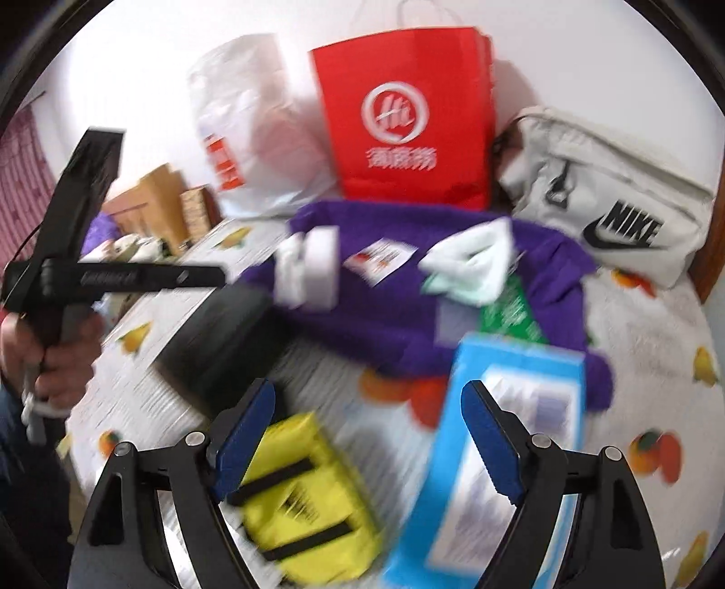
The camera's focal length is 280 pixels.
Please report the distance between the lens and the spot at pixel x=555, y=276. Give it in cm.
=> 23.6 cm.
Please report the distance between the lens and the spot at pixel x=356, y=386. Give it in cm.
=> 22.6 cm.
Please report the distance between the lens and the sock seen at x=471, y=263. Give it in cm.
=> 24.3 cm.
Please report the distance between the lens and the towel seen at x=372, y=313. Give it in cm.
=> 27.1 cm.
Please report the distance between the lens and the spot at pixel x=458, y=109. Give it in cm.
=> 25.5 cm.
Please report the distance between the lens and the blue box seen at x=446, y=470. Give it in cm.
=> 12.1 cm.
